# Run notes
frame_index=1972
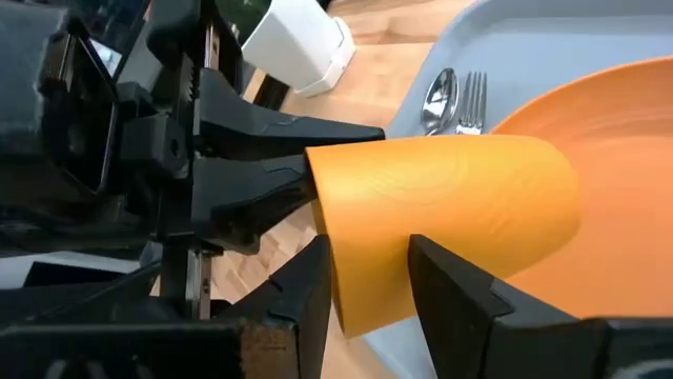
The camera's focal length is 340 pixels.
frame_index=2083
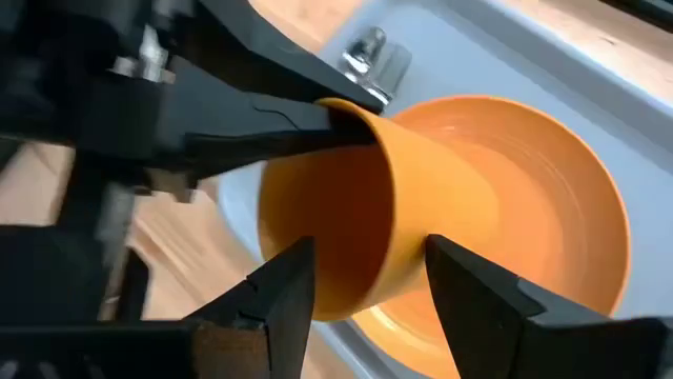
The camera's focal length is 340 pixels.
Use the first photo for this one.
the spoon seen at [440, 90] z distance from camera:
34.4 centimeters
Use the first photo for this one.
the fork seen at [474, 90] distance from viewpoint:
32.8 centimeters
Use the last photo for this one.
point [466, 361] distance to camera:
8.0 centimeters
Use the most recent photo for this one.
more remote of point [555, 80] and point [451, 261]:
point [555, 80]
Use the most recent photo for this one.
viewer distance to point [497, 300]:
6.6 centimeters
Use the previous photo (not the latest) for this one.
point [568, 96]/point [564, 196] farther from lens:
point [568, 96]
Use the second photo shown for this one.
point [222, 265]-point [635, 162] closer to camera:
point [635, 162]
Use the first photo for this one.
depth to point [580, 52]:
26.9 centimeters
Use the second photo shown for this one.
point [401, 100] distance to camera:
36.8 centimeters
